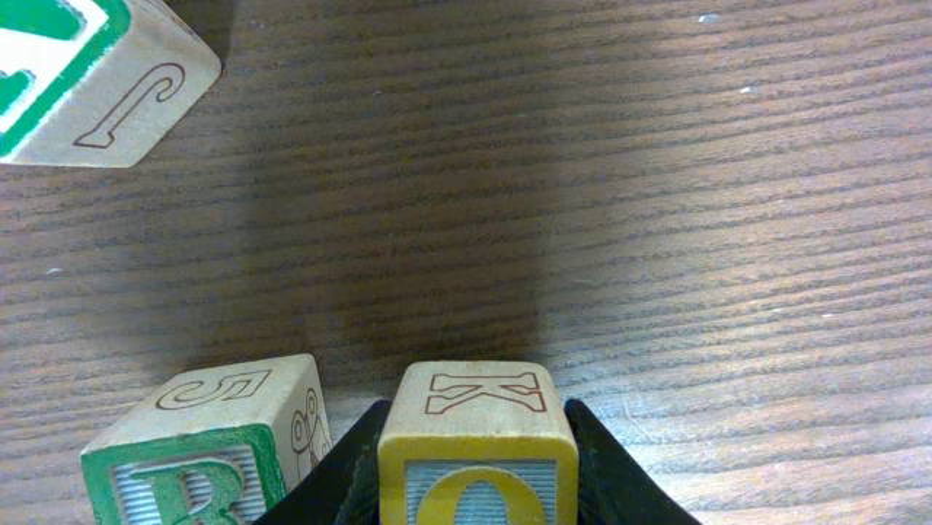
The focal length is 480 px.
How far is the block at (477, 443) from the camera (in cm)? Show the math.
Real size ~ 2.9 cm
Edges: (379, 443), (574, 443)
Apparent size = 574 - 379 = 195 px
Depth = focal length * real size / apparent size = 480 * 2.9 / 195 = 7.1 cm
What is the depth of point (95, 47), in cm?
6.3
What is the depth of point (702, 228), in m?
0.11
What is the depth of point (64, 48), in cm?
6.3
